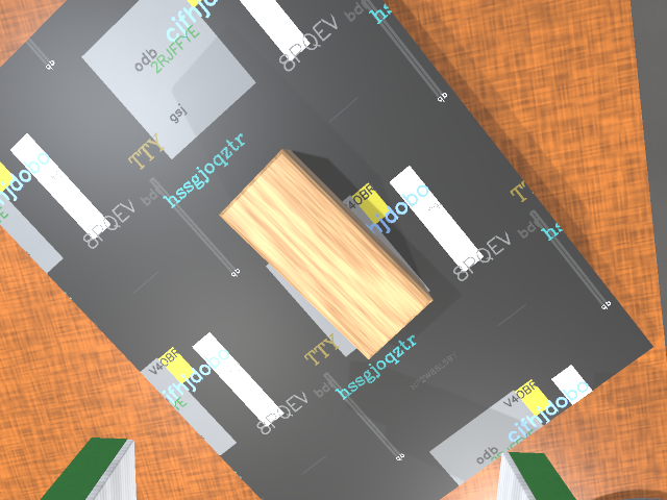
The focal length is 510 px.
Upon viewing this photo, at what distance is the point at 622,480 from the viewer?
0.815 feet

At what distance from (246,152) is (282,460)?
0.126m

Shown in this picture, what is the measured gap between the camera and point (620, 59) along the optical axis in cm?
21.4

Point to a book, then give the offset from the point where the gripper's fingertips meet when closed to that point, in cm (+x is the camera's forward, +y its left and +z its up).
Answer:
[217, 320], offset (9.4, 4.3, 2.1)

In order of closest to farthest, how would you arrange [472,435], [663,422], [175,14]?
[175,14] → [472,435] → [663,422]

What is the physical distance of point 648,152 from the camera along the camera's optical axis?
222mm

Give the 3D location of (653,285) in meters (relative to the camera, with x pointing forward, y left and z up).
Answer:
(0.231, -0.144, -0.016)

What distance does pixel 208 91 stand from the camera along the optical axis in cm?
18.8

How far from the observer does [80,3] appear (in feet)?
0.602

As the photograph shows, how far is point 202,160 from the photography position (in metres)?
0.192

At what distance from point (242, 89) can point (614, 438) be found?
23.0cm

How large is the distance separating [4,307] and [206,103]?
5.73 inches

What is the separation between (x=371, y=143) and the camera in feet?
0.621

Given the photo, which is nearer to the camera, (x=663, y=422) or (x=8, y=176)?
(x=8, y=176)

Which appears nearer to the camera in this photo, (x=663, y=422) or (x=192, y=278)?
(x=192, y=278)

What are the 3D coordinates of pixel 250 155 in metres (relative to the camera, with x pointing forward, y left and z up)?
(0.191, 0.031, 0.035)

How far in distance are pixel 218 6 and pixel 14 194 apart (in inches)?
4.14

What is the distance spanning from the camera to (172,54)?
0.186 metres

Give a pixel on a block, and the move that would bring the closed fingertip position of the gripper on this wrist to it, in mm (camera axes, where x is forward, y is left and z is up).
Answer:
(326, 253), offset (61, -1, 48)
